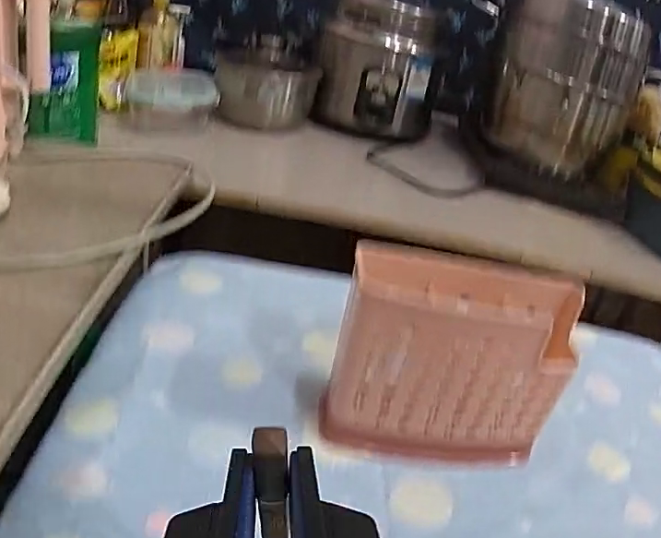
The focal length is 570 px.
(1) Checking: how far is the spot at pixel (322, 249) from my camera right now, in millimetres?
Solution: 778 millimetres
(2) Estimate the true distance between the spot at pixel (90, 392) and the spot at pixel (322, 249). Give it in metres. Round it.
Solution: 0.42 metres
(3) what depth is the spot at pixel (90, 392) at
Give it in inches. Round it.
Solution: 17 inches
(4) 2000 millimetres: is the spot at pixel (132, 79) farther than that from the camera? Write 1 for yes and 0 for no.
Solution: 0
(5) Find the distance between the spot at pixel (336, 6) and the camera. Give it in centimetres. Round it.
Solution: 94 centimetres
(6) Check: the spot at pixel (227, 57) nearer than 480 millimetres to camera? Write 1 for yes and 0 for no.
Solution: 0
